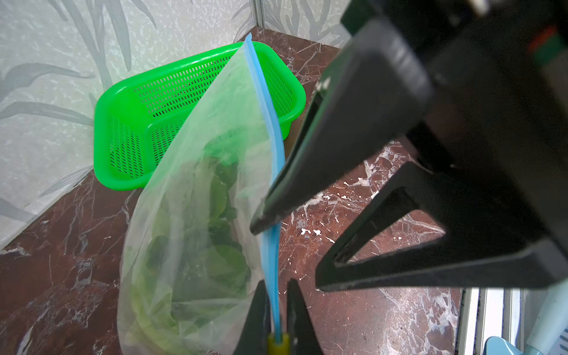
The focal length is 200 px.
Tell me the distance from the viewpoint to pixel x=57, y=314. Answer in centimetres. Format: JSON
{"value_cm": 30.7}
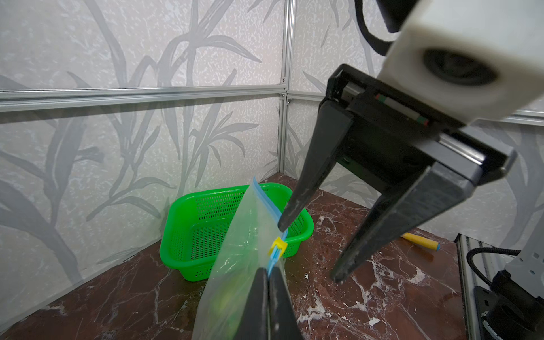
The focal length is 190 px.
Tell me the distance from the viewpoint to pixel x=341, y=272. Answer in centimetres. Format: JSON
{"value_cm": 10.9}
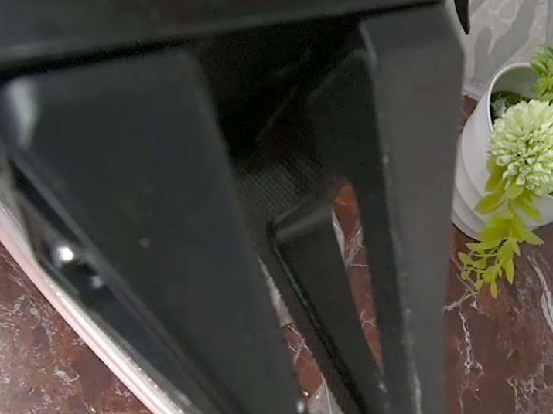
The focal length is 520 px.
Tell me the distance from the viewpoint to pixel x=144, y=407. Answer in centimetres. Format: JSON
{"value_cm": 37.5}
